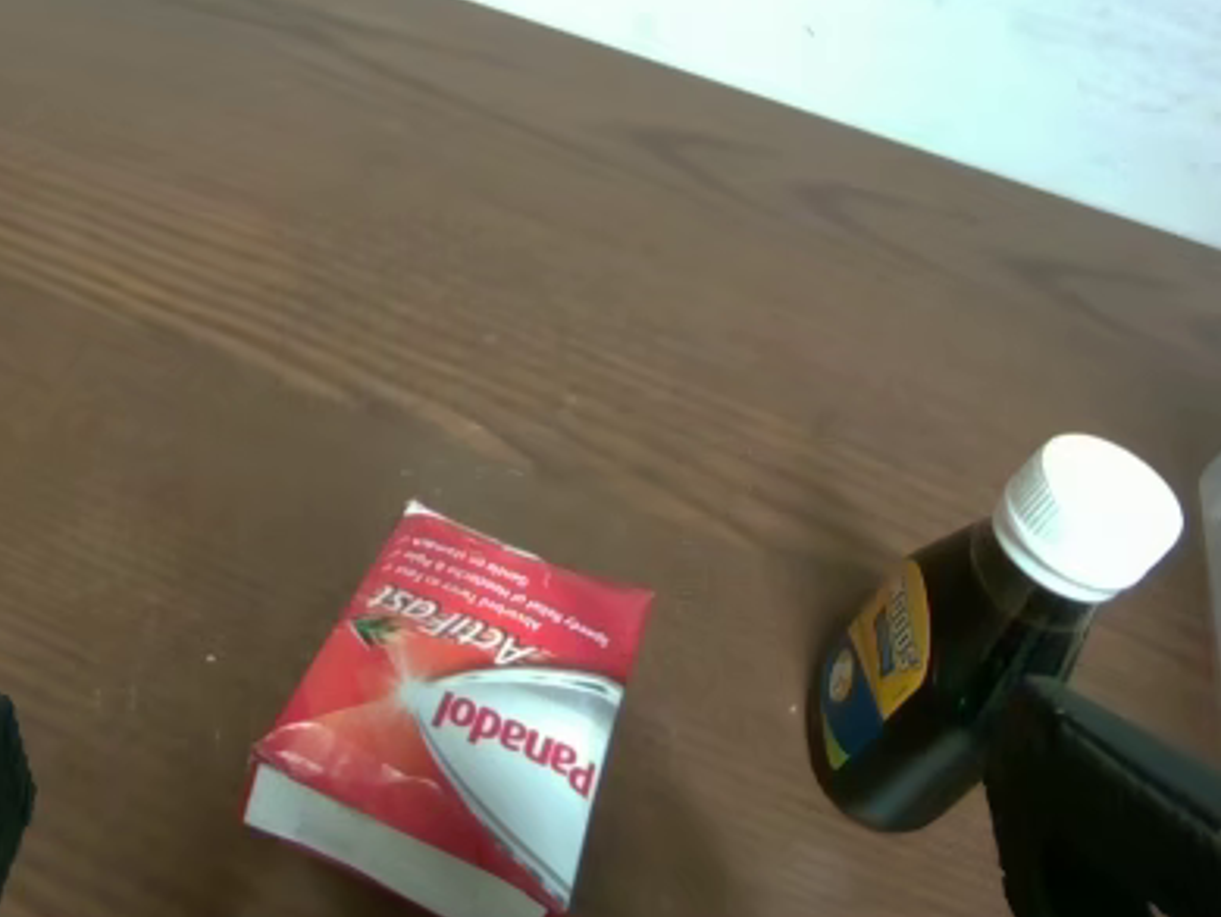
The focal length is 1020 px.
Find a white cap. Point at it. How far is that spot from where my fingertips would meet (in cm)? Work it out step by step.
Where the fingertips would meet: pixel (474, 737), depth ≈ 9.5 cm
White cap: pixel (1091, 521), depth ≈ 20.3 cm
Forward = object depth - fingertip depth = 20.3 - 9.5 = 10.8 cm
Right of the fingertips ≈ 12.2 cm
Down from the fingertips ≈ -0.5 cm
Straight-line distance = √(forward² + right² + down²) = √(10.8² + 12.2² + (-0.5)²) = 16.3 cm
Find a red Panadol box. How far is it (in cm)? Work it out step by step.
Pixel: (430, 762)
Opposite edges: (310, 666), (602, 778)
Size in pixels = √((602 - 310)² + (778 - 666)²) = 313 px
Physical size ≈ 6.9 cm
Distance = focal length × physical size / size in pixels = 1020 × 6.9 / 313 = 22.5 cm
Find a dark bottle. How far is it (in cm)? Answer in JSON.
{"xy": [972, 624], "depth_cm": 22.3}
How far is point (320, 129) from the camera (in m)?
0.461
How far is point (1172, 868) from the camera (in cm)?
7.0
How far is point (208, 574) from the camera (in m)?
0.277
